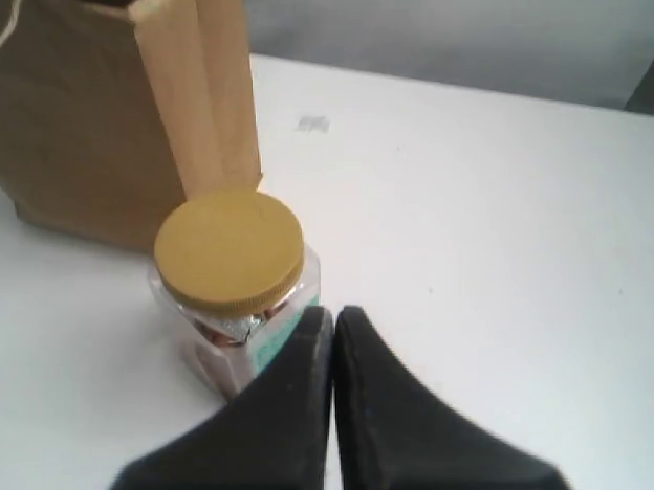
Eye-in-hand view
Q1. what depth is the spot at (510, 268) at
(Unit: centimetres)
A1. 51.6 cm

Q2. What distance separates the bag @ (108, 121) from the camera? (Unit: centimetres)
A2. 37.5 cm

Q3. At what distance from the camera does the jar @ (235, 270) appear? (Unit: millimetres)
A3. 317 mm

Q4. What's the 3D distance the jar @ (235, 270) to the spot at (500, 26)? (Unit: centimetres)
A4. 60.0 cm

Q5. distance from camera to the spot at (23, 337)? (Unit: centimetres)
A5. 46.2 cm

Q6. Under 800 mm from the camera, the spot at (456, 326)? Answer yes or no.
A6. yes

